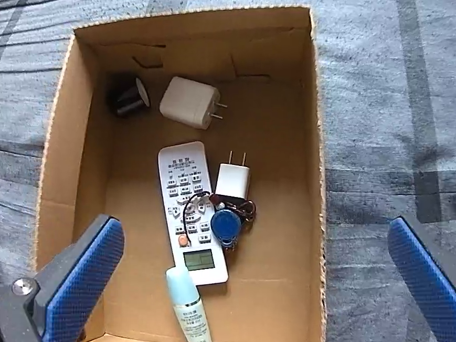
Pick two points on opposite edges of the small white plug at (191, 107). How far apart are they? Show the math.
Real span ~ 4.5 cm
Opposite edges: (186, 124), (200, 82)
Span in the image = sqrt((200 - 186)**2 + (124 - 82)**2) = 44 px
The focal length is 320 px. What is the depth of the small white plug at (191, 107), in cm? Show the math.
Depth = focal length * real span / span in the image = 320 * 4.5 / 44 = 32.7 cm
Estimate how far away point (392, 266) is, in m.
0.273
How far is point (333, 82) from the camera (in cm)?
33.7
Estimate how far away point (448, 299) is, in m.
0.069
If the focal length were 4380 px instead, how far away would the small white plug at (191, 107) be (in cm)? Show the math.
Depth = focal length * real span / span in the image = 4380 * 4.5 / 44 = 448.0 cm
